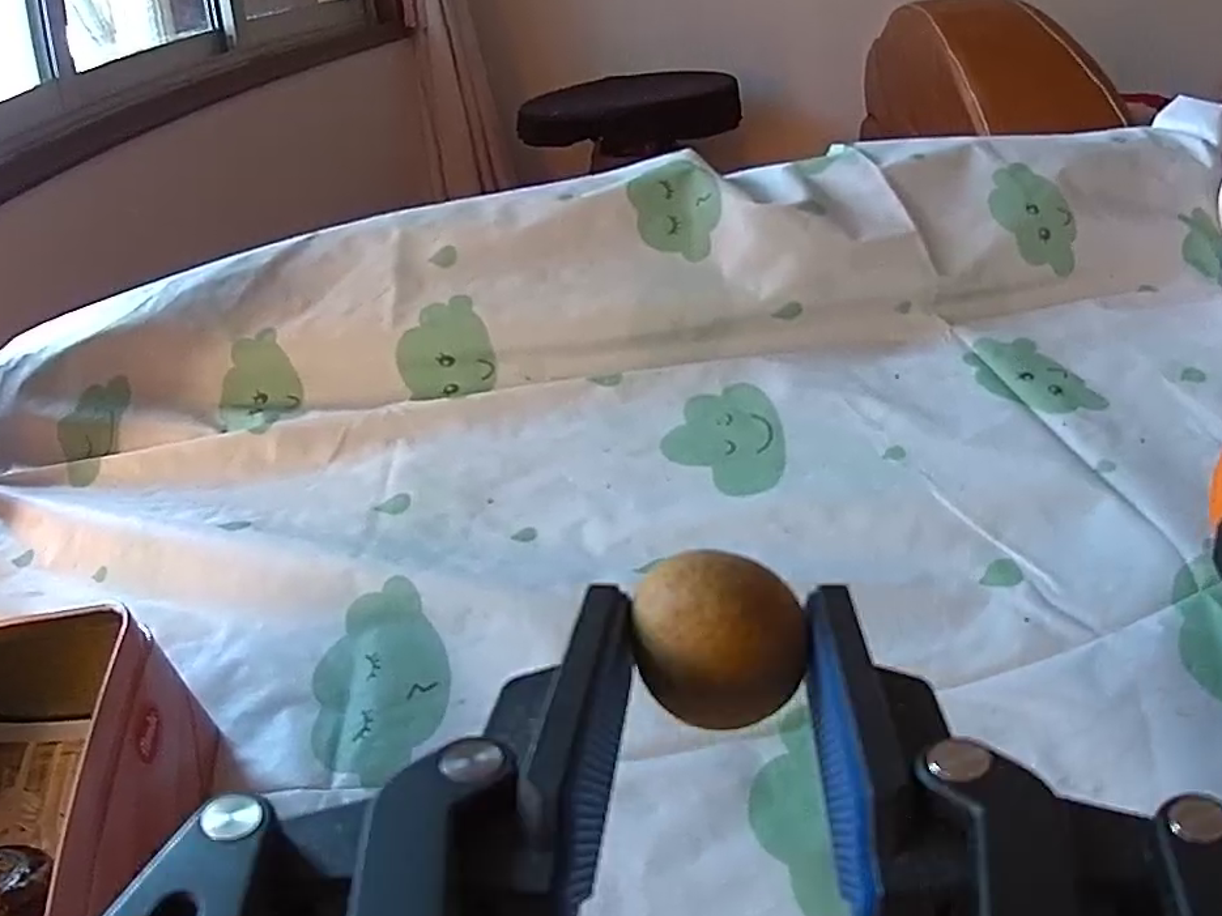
Q: the tan round fruit seen at (720,625), width
(in metres)
A: 0.023 meters
